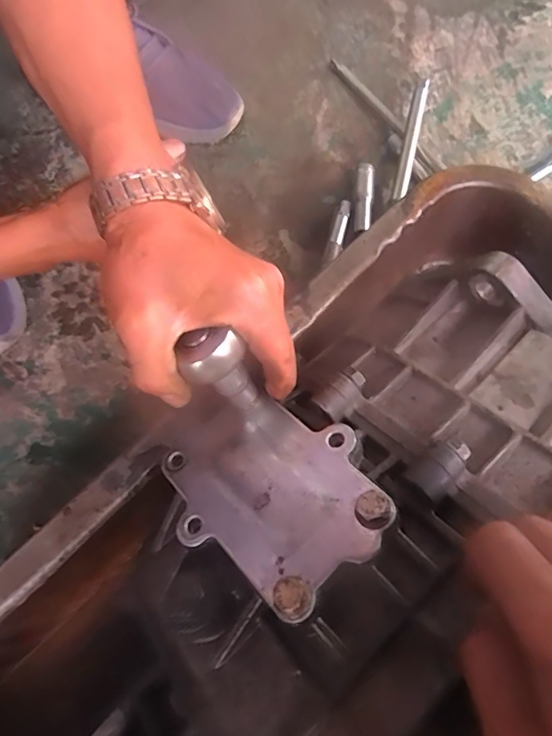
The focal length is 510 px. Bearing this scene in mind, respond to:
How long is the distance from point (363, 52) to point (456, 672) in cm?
63.9

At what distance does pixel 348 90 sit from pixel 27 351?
45.3cm

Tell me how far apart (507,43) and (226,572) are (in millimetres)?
675

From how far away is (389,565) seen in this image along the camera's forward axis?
24.2 cm

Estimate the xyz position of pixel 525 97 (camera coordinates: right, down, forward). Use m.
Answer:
(0.284, -0.308, 0.577)

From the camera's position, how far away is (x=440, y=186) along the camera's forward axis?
0.404m

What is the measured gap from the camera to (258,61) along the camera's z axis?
0.607 m

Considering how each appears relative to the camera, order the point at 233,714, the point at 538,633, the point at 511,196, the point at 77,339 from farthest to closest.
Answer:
the point at 77,339
the point at 511,196
the point at 233,714
the point at 538,633

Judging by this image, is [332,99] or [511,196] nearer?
[511,196]

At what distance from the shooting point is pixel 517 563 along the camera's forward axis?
0.529 ft

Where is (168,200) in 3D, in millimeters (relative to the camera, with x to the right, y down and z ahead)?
(-56, -88, 265)

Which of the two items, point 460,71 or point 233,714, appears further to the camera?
point 460,71

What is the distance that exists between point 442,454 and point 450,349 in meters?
0.081

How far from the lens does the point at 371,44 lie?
24.04 inches

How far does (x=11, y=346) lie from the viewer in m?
0.477

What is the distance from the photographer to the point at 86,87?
26.7cm

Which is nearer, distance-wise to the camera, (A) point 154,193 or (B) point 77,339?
(A) point 154,193

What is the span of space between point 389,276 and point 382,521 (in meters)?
0.269

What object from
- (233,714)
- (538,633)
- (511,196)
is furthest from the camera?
(511,196)

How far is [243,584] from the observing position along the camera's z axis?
0.263 m

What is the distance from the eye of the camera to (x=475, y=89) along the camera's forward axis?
1.897ft

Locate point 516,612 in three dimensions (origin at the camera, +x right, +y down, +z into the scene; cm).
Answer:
(7.0, 7.1, 14.8)

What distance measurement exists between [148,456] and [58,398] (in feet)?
0.555
